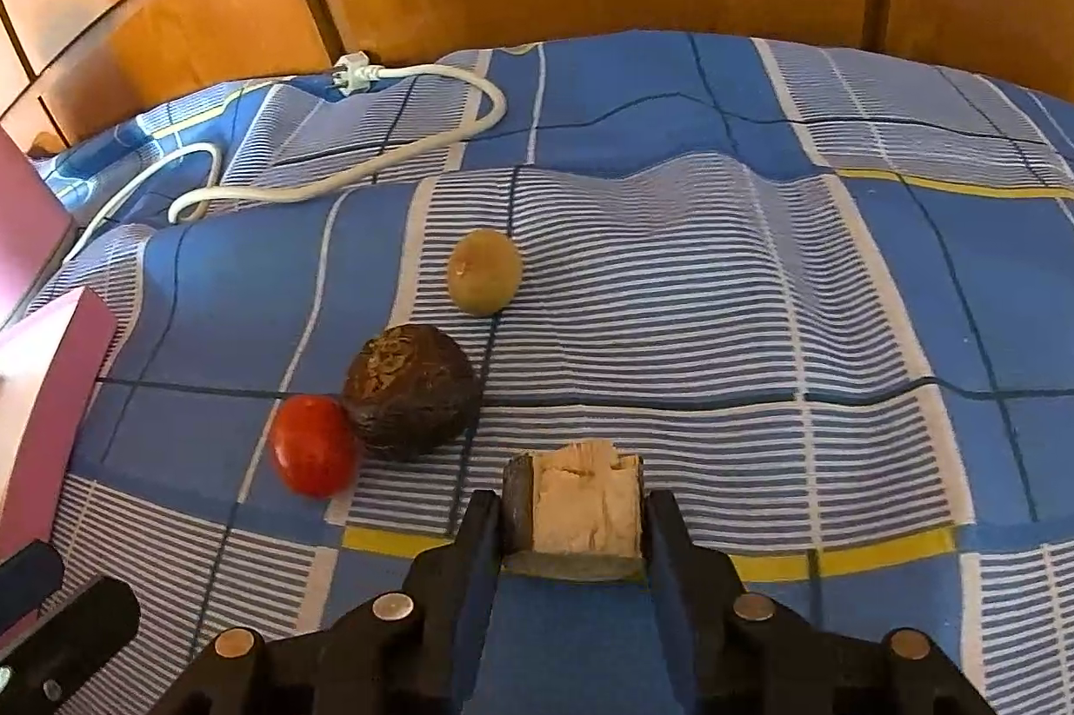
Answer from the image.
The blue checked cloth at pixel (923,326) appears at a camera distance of 144 mm.
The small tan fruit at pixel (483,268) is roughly 24 mm across.
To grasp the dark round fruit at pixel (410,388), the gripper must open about 37 mm.
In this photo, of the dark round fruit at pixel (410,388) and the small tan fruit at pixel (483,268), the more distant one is the small tan fruit.
